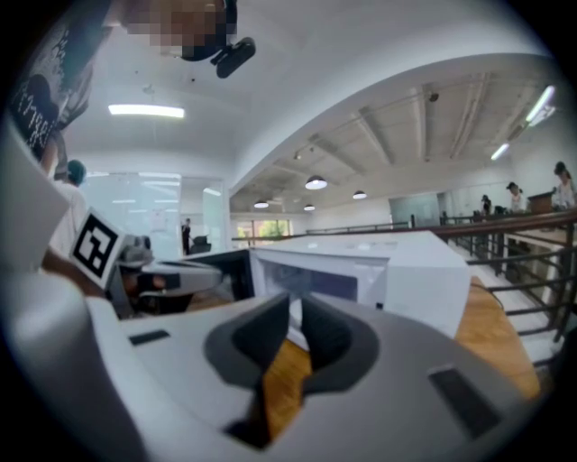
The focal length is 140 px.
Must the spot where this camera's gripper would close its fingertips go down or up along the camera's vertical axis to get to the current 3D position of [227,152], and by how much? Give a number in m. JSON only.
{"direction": "up", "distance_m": 1.868}

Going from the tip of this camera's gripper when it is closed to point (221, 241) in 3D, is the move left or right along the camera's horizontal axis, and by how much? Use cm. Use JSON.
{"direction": "left", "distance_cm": 160.2}

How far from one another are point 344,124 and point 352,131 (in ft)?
1.334

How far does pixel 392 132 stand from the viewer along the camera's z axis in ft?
8.642

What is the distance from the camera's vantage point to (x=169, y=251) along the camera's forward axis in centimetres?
213.9

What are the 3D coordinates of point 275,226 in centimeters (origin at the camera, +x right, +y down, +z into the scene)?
(-66.0, -3.4, 550.0)

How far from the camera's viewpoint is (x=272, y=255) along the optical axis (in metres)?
0.312

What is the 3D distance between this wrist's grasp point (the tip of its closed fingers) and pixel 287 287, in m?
0.398

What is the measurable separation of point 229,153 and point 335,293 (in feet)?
11.669

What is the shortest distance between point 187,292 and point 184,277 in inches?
0.79

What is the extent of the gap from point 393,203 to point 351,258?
5.490 m

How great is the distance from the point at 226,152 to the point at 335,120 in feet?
8.932

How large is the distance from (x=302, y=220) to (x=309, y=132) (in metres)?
4.378

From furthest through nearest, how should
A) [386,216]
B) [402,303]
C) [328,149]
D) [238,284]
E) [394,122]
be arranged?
[386,216]
[328,149]
[394,122]
[238,284]
[402,303]

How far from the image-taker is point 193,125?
2.143 meters

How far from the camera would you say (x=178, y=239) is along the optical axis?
2.264 m

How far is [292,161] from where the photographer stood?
13.663 feet

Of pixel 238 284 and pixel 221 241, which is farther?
pixel 221 241

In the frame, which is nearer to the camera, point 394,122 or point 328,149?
point 394,122

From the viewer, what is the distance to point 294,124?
132.8cm

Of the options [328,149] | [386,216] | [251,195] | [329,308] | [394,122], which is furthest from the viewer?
[251,195]

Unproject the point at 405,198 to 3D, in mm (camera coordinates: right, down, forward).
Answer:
(3990, -1043, 3899)

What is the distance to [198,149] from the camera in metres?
2.425

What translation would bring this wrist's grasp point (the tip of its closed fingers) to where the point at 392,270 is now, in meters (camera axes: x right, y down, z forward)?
(0.109, -0.010, 0.010)

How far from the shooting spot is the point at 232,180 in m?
2.860

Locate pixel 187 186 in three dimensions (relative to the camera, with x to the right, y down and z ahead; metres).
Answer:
(-2.513, -1.005, 2.753)

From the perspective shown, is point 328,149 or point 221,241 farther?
point 328,149
